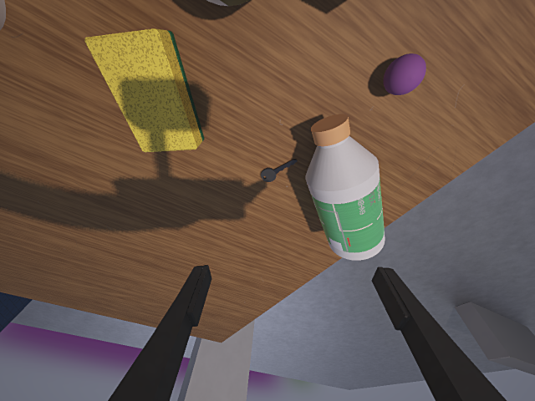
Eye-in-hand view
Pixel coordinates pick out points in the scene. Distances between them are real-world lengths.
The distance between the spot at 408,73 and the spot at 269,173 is 15 cm.
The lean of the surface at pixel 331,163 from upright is 51°.
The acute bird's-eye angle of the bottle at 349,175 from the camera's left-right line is 67°.
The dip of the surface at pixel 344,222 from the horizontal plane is 16°.
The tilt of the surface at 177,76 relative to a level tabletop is 90°.
